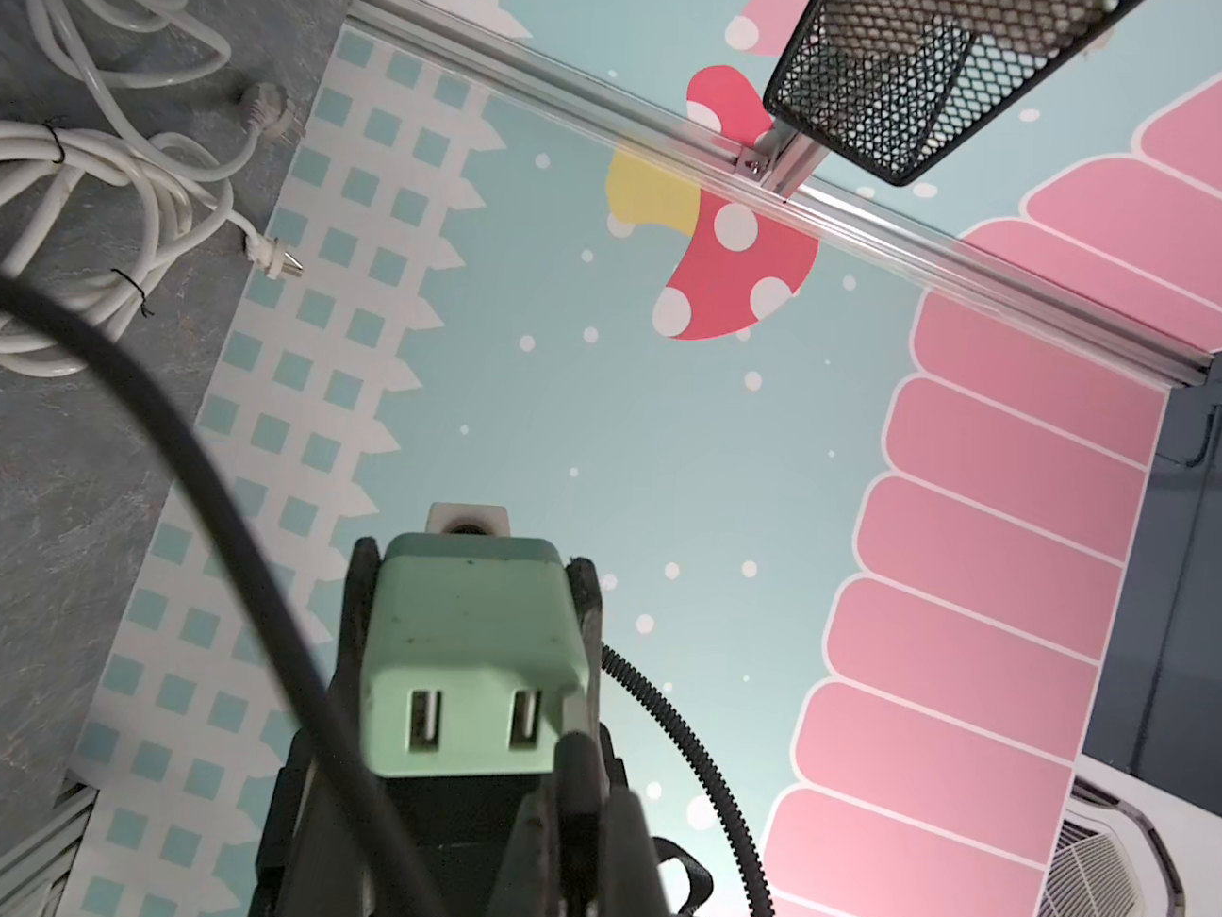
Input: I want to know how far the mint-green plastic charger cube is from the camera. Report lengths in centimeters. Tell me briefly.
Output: Somewhere near 12.4 cm.
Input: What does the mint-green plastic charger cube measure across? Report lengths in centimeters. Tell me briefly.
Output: Maybe 4.2 cm.
